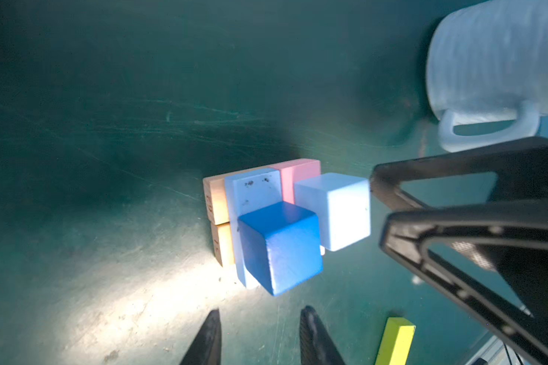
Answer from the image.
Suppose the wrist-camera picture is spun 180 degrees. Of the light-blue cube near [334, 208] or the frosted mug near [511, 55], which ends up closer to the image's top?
The light-blue cube.
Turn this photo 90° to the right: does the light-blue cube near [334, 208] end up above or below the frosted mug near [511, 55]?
Above.
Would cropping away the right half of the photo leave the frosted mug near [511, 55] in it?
No.
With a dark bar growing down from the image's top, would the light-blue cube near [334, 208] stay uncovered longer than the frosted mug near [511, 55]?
Yes.
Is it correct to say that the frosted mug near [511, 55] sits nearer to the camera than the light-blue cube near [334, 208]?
No.
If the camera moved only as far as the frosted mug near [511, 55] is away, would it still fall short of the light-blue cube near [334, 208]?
No.
